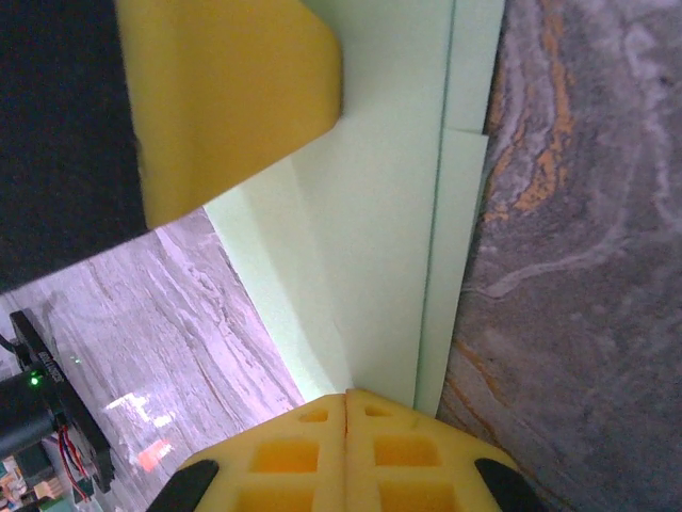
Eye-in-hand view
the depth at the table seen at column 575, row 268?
Approximately 0.055 metres.
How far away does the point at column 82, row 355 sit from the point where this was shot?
Approximately 0.282 metres.
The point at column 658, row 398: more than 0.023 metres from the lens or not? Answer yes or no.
Yes.
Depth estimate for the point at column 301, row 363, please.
Approximately 0.104 metres.
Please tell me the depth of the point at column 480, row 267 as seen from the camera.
Approximately 0.064 metres.
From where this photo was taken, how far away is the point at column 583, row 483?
Approximately 0.063 metres.
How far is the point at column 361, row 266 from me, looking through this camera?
Approximately 0.080 metres.
